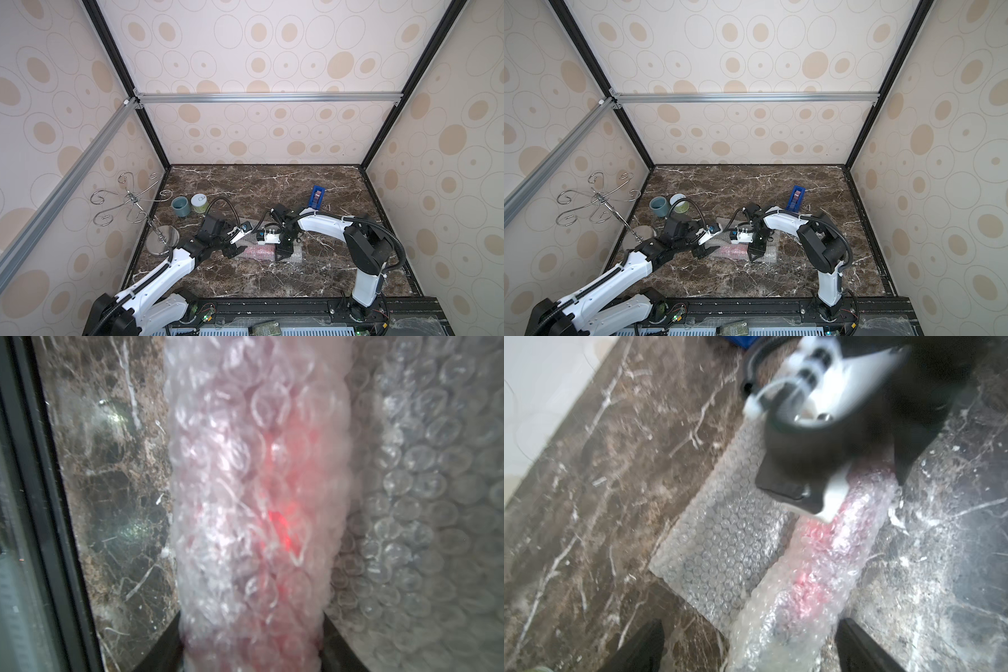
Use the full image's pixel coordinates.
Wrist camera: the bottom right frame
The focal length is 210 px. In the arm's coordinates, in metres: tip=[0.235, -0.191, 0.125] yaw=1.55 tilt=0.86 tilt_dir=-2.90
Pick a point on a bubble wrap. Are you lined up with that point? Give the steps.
Bubble wrap: pixel (721, 543)
Going straight down, the gripper lands at: (775, 616)
Gap right in the picture ≈ -0.066 m
Gap up in the picture ≈ 0.064 m
Picture right, in the arm's axes = (cos(yaw), sin(yaw)) = (cos(1.55), sin(1.55)) = (0.021, 1.000)
Picture up, in the arm's axes = (-sin(yaw), cos(yaw)) = (-1.000, 0.021)
Move = gap right × picture right + gap up × picture up = -0.066 × (0.021, 1.000) + 0.064 × (-1.000, 0.021) = (-0.065, -0.065) m
Target = tip + move = (0.235, -0.191) + (-0.065, -0.065) = (0.170, -0.256) m
Distance to move = √((-0.065)² + (-0.065)²) = 0.092 m
Lined up (within 0.02 m)? 0.092 ≥ 0.02, so no
